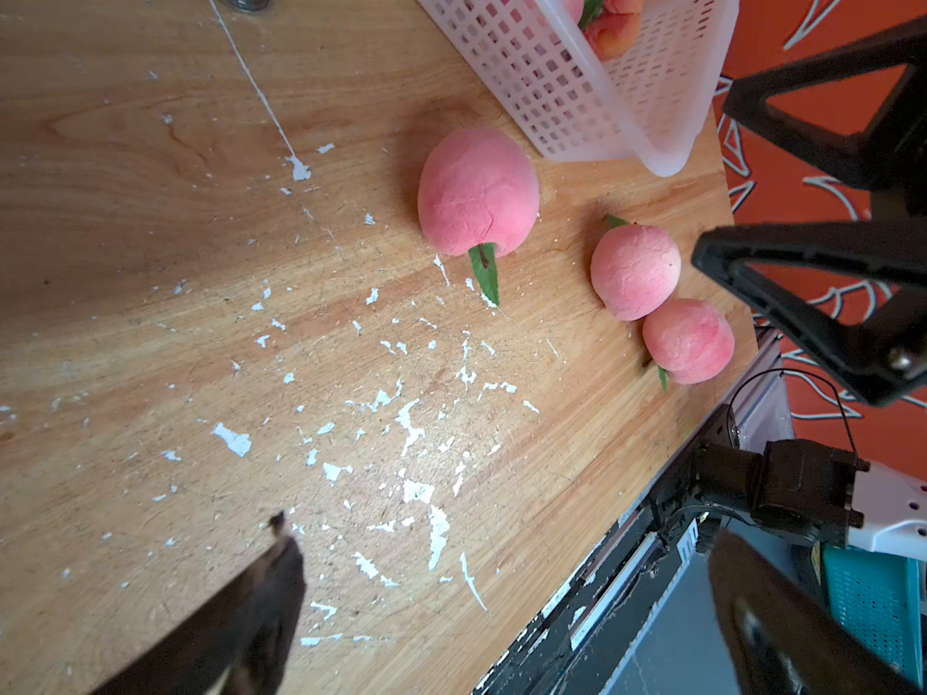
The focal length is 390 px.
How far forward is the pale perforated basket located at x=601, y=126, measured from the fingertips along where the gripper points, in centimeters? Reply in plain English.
The gripper's remaining advance to be level with the pale perforated basket located at x=601, y=126 is 21.8 cm.

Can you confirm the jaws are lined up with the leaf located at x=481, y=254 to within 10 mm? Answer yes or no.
no

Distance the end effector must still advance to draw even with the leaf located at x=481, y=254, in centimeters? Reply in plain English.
Only counting the approach direction, the leaf located at x=481, y=254 is forward of the fingertip plane by 17.6 cm.

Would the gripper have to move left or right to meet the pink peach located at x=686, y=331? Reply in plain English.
To center on the pink peach located at x=686, y=331, the arm must translate right.

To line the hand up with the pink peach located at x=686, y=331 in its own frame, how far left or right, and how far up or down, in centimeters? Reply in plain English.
In the end effector's frame, pointing the fingers straight at the pink peach located at x=686, y=331 calls for a shift of 17.7 cm to the right and 7.0 cm down.

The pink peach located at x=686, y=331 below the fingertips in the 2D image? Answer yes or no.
No.

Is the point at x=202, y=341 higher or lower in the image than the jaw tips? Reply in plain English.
In the image, the point at x=202, y=341 appears higher than the jaw tips.

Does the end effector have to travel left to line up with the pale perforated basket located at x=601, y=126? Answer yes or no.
no

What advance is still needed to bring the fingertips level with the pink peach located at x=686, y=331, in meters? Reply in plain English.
Depth-wise, along the approach, the pink peach located at x=686, y=331 lies in front of the fingers by 0.259 m.

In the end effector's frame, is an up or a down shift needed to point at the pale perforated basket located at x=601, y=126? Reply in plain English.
For pointing at the pale perforated basket located at x=601, y=126, the required vertical shift in the gripper frame is up.

